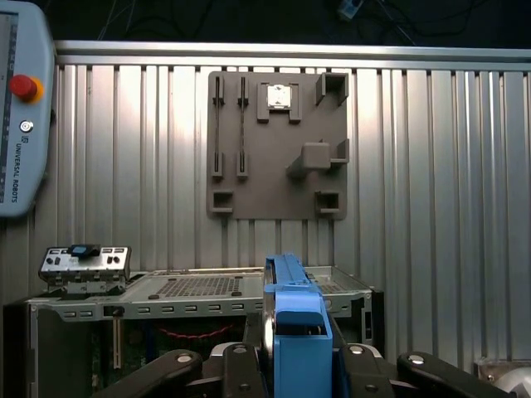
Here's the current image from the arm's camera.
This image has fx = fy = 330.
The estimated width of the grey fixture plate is 8.0 inches.
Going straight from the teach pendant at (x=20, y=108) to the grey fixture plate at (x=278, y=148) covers 14.1 inches.
